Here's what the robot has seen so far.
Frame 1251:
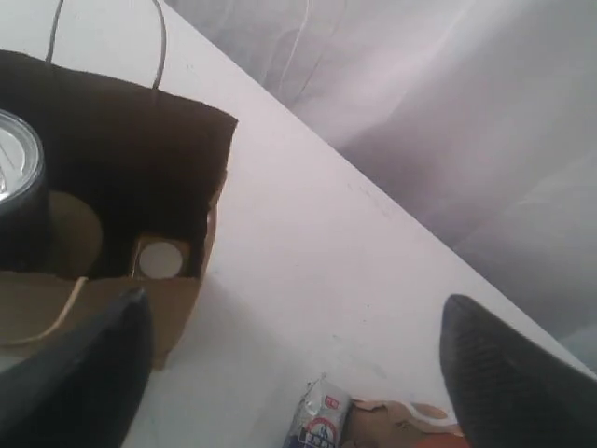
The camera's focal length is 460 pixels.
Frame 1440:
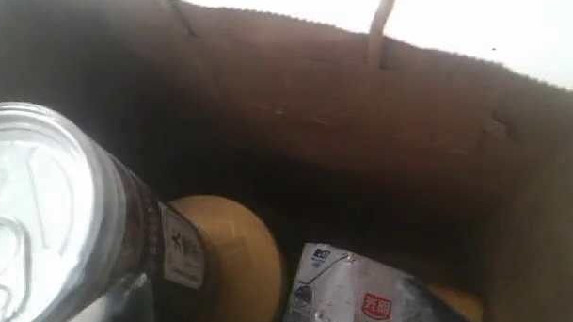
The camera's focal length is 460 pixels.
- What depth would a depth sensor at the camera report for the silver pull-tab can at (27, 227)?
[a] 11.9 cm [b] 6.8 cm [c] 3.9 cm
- a
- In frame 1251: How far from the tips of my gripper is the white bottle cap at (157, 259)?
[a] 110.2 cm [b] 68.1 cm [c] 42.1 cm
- c
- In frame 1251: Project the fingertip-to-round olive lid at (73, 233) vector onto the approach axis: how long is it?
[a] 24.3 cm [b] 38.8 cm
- a
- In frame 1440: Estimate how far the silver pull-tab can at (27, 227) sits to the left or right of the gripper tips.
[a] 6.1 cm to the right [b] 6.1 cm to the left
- b
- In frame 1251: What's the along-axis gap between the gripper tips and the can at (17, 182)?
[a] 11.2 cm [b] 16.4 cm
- b
